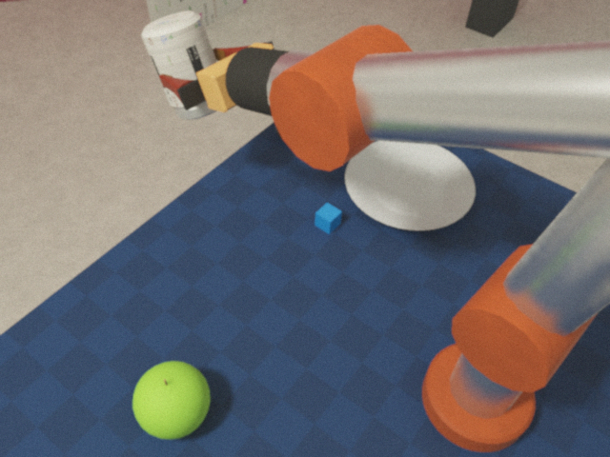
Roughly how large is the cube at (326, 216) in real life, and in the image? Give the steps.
Real size: about 3.6 cm
Edge pixels: (317, 211), (338, 224)
Apparent size = sqrt((338 - 317)^2 + (224 - 211)^2) = 25 px
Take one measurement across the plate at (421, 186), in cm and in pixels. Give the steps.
Real size: about 19.5 cm
Edge pixels: (345, 181), (474, 191)
Apparent size = sqrt((474 - 345)^2 + (191 - 181)^2) = 129 px
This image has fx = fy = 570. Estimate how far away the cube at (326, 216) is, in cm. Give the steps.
Distance = focal length * real size / apparent size = 570 * 3.6 / 25 = 82.1 cm
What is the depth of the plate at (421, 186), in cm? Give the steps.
Distance = focal length * real size / apparent size = 570 * 19.5 / 129 = 86.2 cm
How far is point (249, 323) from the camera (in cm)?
72.1
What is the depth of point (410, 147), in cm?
92.3
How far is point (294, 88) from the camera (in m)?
0.459
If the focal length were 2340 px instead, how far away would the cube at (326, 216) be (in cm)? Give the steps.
Distance = focal length * real size / apparent size = 2340 * 3.6 / 25 = 337.0 cm
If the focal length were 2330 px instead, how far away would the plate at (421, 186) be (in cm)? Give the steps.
Distance = focal length * real size / apparent size = 2330 * 19.5 / 129 = 352.2 cm
